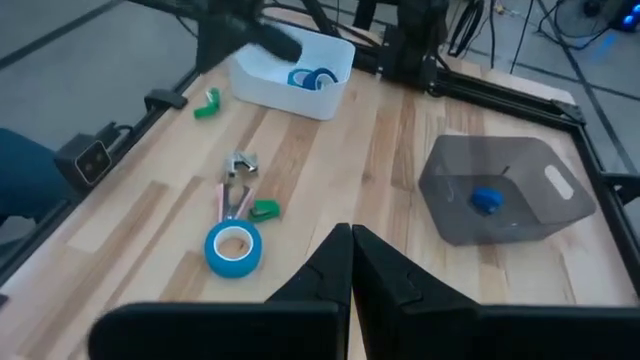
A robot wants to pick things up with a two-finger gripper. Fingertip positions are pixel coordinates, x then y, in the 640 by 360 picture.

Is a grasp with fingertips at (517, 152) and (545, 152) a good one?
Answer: No

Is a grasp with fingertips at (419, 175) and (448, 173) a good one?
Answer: Yes

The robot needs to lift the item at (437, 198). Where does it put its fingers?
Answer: [[495, 221], [495, 254]]

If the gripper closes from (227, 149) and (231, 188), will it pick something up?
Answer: No

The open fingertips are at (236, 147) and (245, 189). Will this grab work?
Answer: Yes

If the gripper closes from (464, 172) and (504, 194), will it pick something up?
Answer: No

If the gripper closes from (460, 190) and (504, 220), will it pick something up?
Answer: Yes

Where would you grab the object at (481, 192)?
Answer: [[456, 189], [510, 218]]

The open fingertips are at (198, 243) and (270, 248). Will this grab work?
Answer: Yes

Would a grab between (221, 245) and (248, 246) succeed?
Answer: No

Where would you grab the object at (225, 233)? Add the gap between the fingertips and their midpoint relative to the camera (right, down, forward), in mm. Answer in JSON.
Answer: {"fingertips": [[195, 255], [270, 247]], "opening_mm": 84, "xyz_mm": [-98, 80, 374]}

